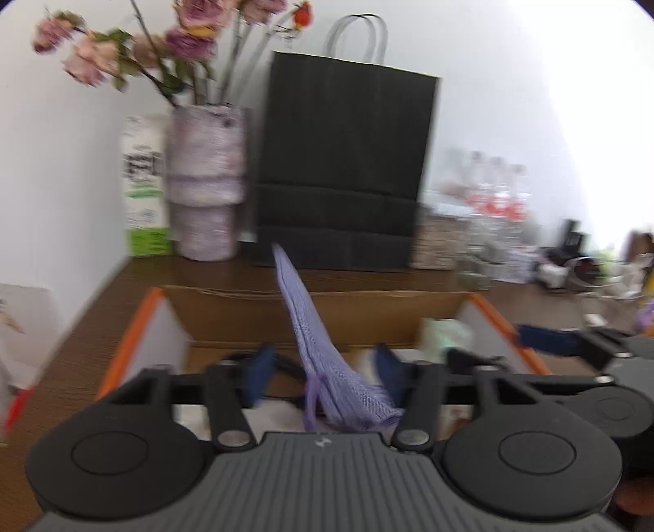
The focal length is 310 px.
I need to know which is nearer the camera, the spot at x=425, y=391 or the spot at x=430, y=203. The spot at x=425, y=391
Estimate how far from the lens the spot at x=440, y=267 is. 0.538 m
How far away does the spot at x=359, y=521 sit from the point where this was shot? 0.037 m
